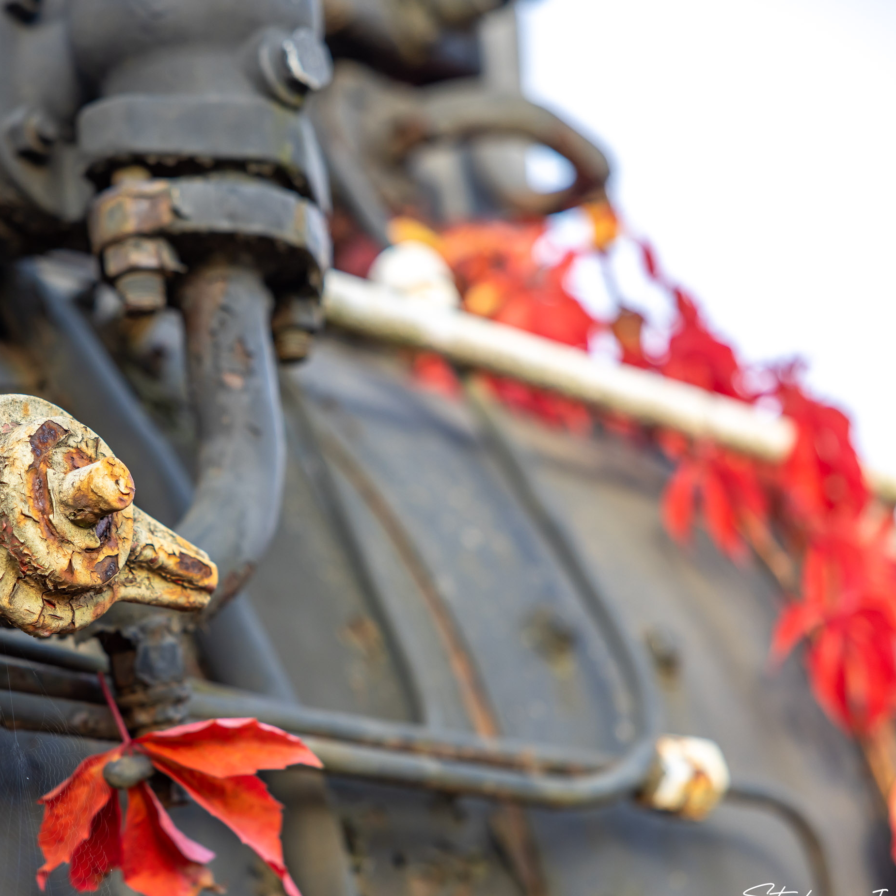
deeper object, the curved metal tube @ (232,420) vs the hexagonal nut @ (685,777): the hexagonal nut
the pipe fitting @ (27,510) camera depth: 80 centimeters
Distance (the pipe fitting @ (27,510), the curved metal tube @ (232,420)): 22 centimeters
